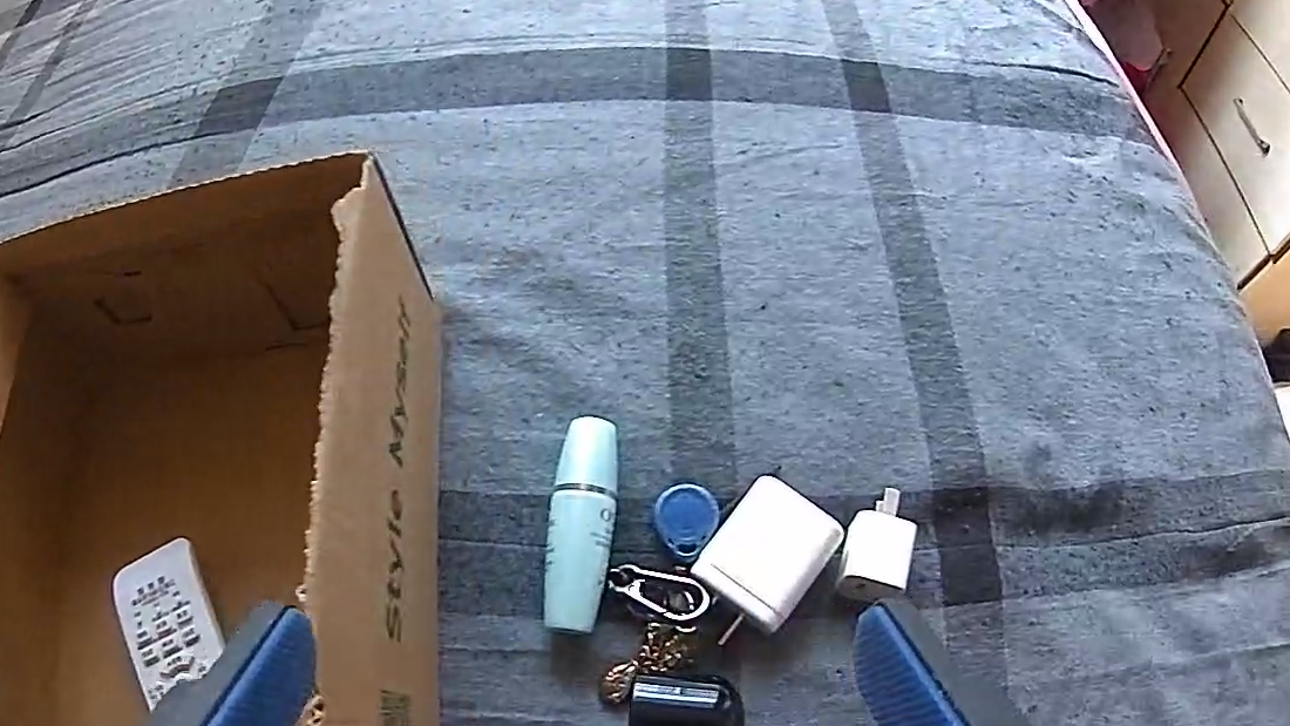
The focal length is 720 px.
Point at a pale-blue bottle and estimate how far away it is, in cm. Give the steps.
Location: (581, 526)
Opposite edges: (569, 633), (593, 417)
Size in pixels = √((593 − 569)² + (633 − 417)²) = 217 px
Physical size ≈ 8.7 cm
Distance from the camera = focal length × physical size / size in pixels = 720 × 8.7 / 217 = 28.9 cm
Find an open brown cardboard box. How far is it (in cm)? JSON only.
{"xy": [381, 484], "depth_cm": 22.4}
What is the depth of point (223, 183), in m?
0.244
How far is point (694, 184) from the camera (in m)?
0.371
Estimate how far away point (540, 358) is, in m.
0.327
